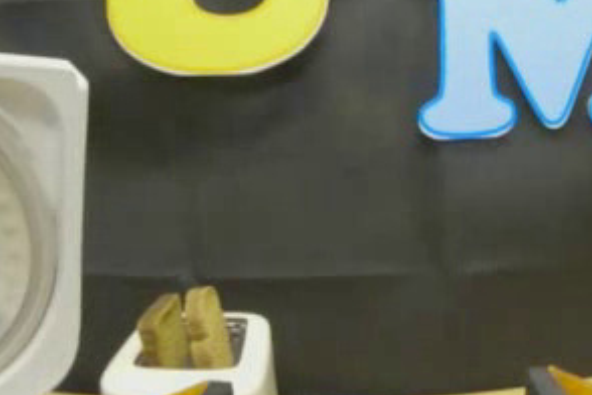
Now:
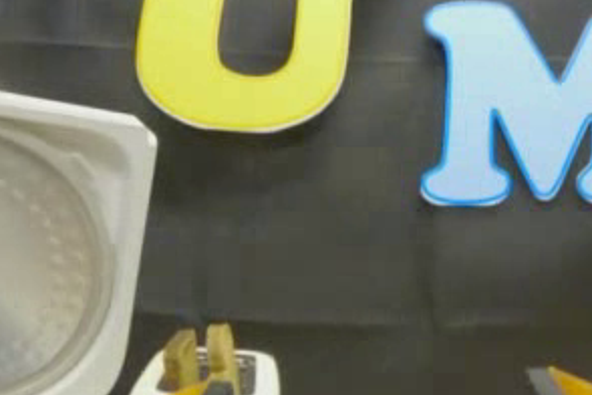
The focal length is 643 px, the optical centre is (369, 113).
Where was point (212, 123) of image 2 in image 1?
[191, 69]
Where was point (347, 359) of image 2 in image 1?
[353, 313]
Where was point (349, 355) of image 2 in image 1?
[355, 309]
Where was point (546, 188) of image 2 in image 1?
[555, 115]
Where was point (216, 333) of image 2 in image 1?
[198, 297]
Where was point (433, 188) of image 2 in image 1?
[433, 122]
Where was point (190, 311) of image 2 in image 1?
[183, 272]
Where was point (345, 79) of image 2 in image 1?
[329, 11]
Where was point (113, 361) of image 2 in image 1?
[68, 337]
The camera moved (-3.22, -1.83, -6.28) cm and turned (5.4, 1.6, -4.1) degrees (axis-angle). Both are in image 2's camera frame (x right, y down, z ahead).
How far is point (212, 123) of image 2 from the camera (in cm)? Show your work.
Match in image 1: (191, 69)
Lens distortion: too large to triangulate
Depth: about 82.7 cm
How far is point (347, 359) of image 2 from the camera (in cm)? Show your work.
Match in image 1: (353, 313)
Lens distortion: too large to triangulate
Depth: about 80.0 cm
